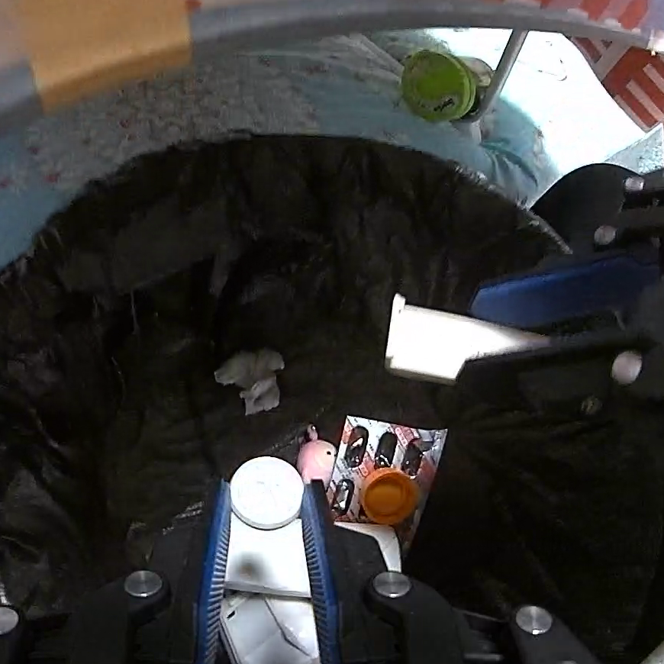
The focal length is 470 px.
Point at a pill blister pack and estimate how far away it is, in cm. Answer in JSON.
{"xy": [393, 460], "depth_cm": 24.0}
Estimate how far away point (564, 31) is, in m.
0.114
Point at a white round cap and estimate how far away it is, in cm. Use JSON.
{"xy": [266, 493], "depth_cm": 12.3}
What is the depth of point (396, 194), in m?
0.146
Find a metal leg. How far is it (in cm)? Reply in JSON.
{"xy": [504, 64], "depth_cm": 30.4}
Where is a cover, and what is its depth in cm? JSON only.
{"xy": [434, 347], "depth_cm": 12.5}
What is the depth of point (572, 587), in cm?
14.5
